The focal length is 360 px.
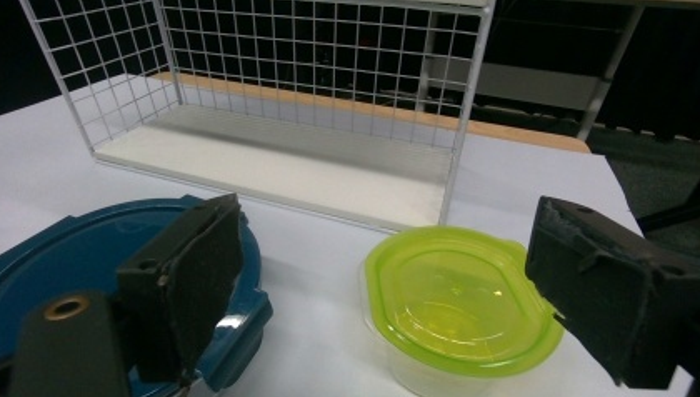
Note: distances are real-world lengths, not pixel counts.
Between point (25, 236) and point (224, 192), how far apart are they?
16.9 centimetres

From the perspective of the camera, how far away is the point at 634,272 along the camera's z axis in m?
0.063

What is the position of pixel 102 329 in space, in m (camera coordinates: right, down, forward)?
(-0.037, 0.019, 0.053)

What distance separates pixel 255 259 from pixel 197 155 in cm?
24.5

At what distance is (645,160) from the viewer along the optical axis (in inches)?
66.85

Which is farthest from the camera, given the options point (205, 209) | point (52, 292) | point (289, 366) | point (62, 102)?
point (62, 102)

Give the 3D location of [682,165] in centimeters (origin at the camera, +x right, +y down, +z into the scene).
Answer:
(153.0, -15.0, 166.7)

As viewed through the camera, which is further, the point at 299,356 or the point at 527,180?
the point at 527,180

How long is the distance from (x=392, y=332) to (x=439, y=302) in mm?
37

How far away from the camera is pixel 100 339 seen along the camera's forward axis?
0.051 meters

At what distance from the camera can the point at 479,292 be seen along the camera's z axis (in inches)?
8.12

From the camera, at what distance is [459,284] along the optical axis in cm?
21.3

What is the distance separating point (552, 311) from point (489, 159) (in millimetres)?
287

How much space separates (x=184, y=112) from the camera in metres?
0.498

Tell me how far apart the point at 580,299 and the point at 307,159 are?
350 millimetres

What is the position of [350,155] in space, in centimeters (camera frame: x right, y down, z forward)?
(0.1, -4.9, 41.6)

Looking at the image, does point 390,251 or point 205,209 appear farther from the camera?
point 390,251

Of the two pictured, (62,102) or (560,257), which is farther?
(62,102)

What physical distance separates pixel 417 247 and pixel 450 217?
134 millimetres

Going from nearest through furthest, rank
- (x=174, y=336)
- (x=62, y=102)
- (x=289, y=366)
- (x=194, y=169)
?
1. (x=174, y=336)
2. (x=289, y=366)
3. (x=194, y=169)
4. (x=62, y=102)

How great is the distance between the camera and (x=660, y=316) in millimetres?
61

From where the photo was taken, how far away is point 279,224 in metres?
0.338

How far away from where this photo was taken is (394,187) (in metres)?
0.367
